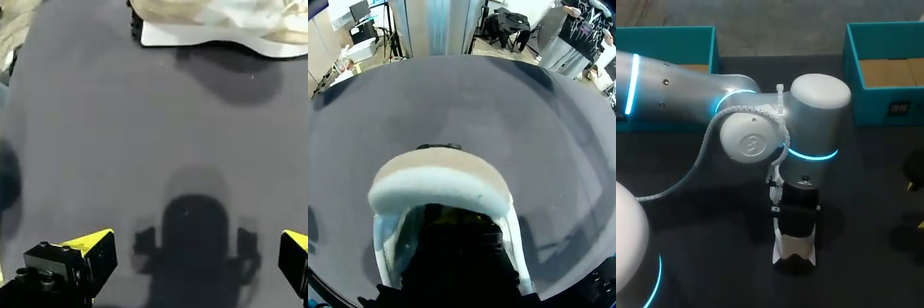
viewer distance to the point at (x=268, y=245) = 21 centimeters
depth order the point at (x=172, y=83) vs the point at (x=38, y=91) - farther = the point at (x=38, y=91)
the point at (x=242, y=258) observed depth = 21 centimeters
